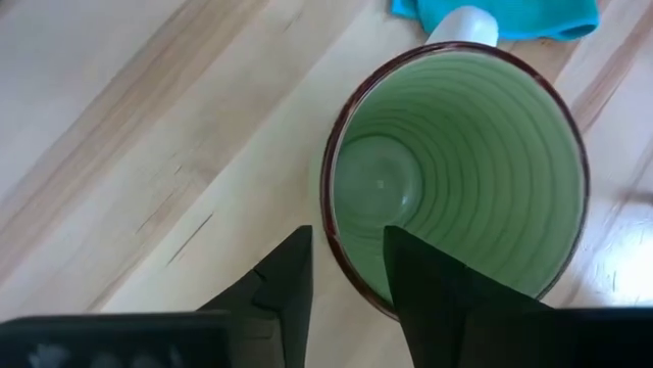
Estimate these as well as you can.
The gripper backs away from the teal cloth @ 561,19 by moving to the left.
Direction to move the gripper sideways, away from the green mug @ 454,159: left.
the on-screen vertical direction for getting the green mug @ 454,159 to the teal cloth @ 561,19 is up
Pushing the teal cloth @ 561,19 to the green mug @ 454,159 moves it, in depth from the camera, closer
